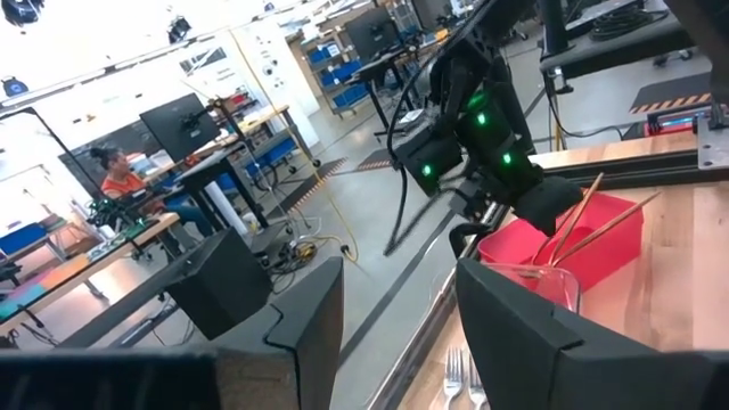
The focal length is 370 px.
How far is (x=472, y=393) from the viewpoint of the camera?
414 millimetres

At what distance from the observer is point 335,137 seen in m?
5.977

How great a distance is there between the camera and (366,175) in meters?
4.137

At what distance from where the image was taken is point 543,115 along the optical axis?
123.92 inches

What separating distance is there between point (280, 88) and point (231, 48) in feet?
2.821

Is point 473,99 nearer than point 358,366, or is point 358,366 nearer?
point 473,99

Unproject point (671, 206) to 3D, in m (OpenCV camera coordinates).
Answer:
(0.439, -0.002, 0.527)

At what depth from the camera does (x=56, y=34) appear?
415.9cm

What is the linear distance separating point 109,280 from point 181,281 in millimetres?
1032

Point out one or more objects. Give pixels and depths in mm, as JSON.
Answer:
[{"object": "monitor", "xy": [172, 123], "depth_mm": 2885}]

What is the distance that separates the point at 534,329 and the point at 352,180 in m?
4.138

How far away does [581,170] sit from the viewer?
2.234ft

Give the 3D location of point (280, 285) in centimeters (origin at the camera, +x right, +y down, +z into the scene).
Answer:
(-66.6, 59.0, 282.6)

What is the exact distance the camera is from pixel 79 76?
14.037 feet

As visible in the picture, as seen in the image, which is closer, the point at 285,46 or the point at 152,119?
the point at 152,119

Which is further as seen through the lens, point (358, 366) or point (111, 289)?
point (111, 289)

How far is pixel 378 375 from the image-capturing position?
164.3cm

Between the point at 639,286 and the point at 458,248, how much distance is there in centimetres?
28.4
